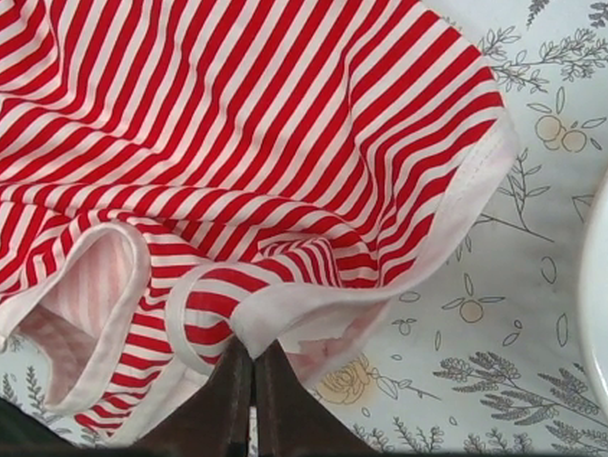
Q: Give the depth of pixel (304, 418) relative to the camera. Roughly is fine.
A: Somewhere near 9 centimeters.
